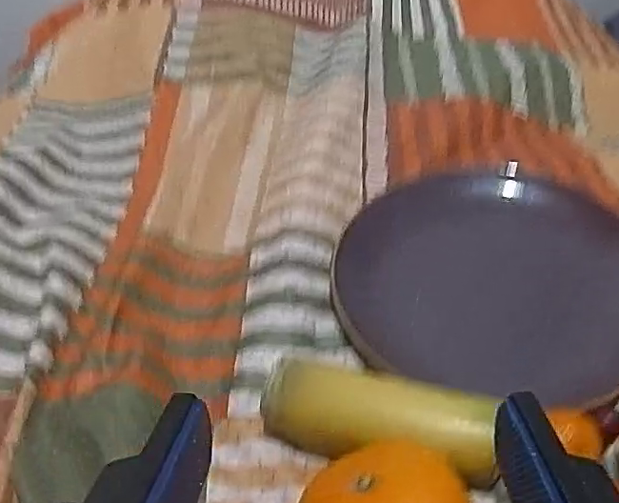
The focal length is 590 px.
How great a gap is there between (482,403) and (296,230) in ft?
0.53

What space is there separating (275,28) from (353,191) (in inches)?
9.09

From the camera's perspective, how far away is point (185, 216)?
14.57 inches

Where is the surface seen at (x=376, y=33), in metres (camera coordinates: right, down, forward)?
(0.062, -0.211, 0.538)

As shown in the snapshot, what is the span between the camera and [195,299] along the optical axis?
1.085 ft

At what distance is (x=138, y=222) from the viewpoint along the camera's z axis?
0.36 meters

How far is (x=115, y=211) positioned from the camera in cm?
39.8

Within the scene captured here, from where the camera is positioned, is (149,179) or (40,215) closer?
(40,215)

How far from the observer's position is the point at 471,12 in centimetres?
59.3

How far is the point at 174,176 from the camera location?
0.39 metres

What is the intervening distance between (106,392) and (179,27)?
38.1 cm

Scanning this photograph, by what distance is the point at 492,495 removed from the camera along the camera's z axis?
22.6cm

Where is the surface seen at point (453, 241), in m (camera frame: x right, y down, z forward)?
(0.087, -0.006, 0.348)

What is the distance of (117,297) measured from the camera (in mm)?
305

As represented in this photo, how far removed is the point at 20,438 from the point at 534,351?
26.2 centimetres

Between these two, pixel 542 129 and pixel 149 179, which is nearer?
pixel 149 179

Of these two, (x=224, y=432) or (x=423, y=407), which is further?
(x=224, y=432)

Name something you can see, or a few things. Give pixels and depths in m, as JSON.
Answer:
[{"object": "empty purple plate", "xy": [498, 279], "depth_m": 0.328}, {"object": "striped patchwork blanket", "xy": [184, 211], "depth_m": 0.373}]
